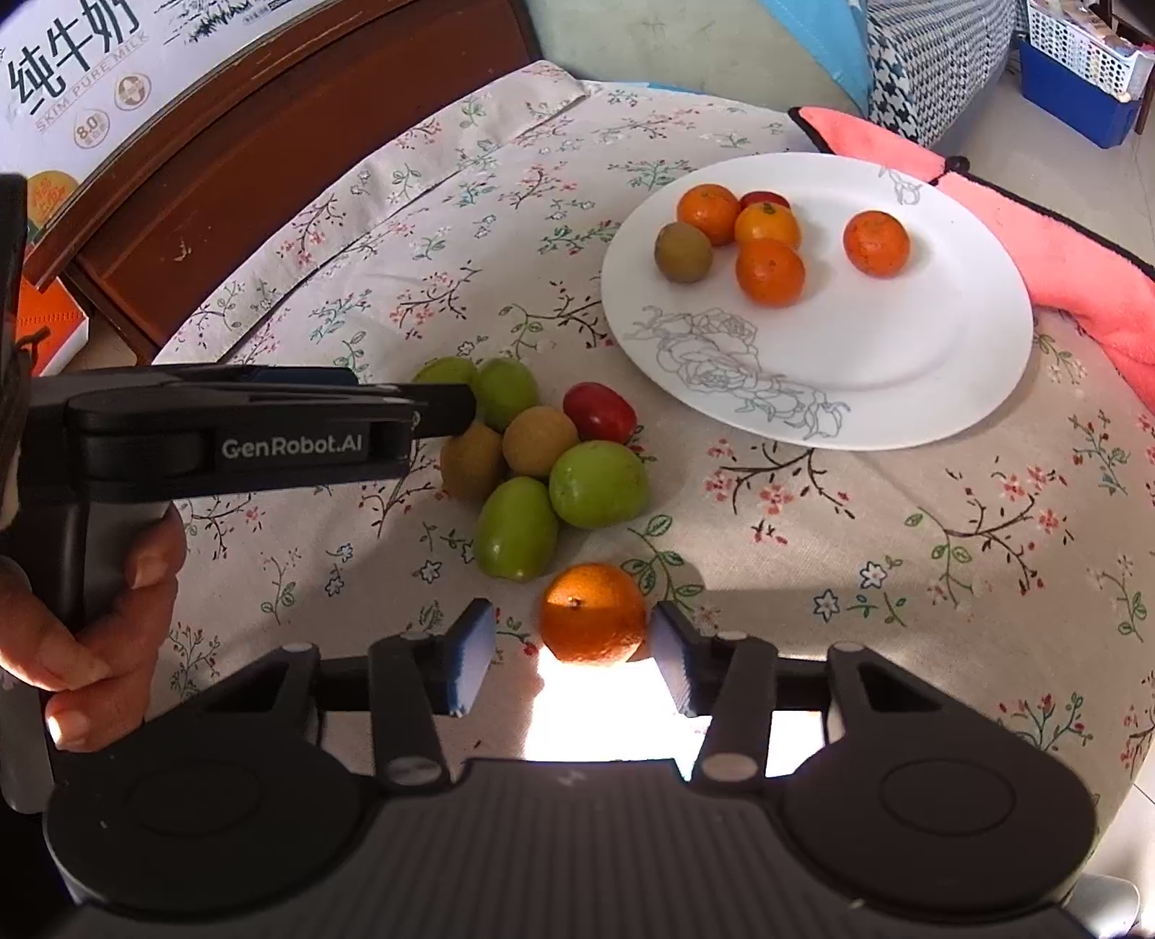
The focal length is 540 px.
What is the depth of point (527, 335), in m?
0.244
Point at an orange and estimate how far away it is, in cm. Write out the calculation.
Pixel: (591, 620)
Endpoints: (592, 563), (592, 664)
Span in the image = 664 - 563 = 101 px
True span ~ 3.0 cm
Distance = focal length * true span / span in the image = 540 * 3.0 / 101 = 16.0 cm
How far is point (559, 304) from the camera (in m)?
0.250
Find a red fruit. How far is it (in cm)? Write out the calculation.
Pixel: (599, 412)
Endpoints: (562, 409), (635, 415)
Span in the image = sqrt((635 - 562)**2 + (415 - 409)**2) = 73 px
True span ~ 2.7 cm
Distance = focal length * true span / span in the image = 540 * 2.7 / 73 = 20.0 cm
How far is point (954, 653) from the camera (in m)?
0.137
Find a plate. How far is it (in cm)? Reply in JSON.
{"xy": [872, 363], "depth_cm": 18.6}
